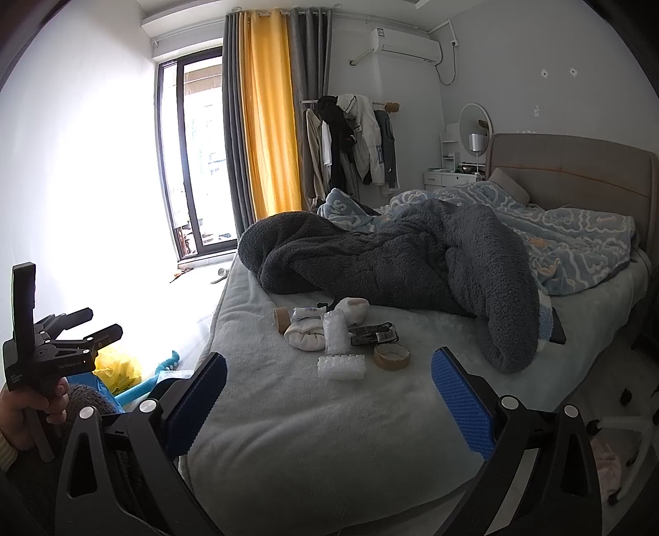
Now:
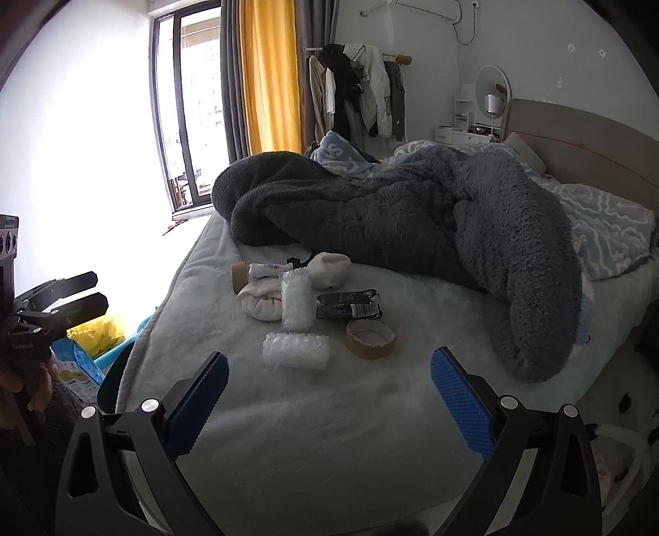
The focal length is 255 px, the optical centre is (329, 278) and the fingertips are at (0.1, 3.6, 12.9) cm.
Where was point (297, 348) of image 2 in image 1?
[344, 364]
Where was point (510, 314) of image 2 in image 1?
[489, 326]
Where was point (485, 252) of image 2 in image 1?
[470, 286]
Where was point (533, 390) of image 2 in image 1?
[516, 380]
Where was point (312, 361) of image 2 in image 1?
[355, 373]
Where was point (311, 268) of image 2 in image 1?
[343, 309]
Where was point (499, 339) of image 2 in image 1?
[486, 347]
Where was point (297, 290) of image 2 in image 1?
[336, 325]
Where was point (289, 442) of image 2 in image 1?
[345, 429]
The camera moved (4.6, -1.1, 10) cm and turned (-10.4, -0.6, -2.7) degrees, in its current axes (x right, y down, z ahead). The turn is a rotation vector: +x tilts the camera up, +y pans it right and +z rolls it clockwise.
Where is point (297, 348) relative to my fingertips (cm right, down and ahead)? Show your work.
Match in image 1: (344, 364)
Lens distortion: small
Without the rotation = (344, 364) rotated by (10.4, 0.6, 2.7) degrees = (343, 316)
Shift in x = 343 − 297 = 46 px
Pixels from centre = 343 − 329 = 14 px
Depth = (focal length × move right − pixels from centre × move ahead) ÷ shift = (255 × 4.6 − 14 × 10) ÷ 46 = (1173 − 140) ÷ 46 = 1033 ÷ 46 = 22.5 cm
Right of the camera ≈ -2.9 cm
Down from the camera ≈ 6.4 cm
From the fingertips = (right, down, depth) − fingertips = (-2.9, 6.4, 22.5) − (0.1, 3.6, 12.9) = (-3.0, 2.8, 9.6) cm
Would closing now pinch that exact spot? no
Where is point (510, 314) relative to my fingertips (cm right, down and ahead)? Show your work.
Match in image 1: (489, 326)
Lens distortion: too large to triangulate
Depth ≈ 18.5 cm
Right of the camera ≈ 16.3 cm
Down from the camera ≈ 3.3 cm
From the fingertips = (right, down, depth) − fingertips = (16.3, 3.3, 18.5) − (0.1, 3.6, 12.9) = (16.2, -0.3, 5.6) cm
Would closing now pinch that exact spot? no
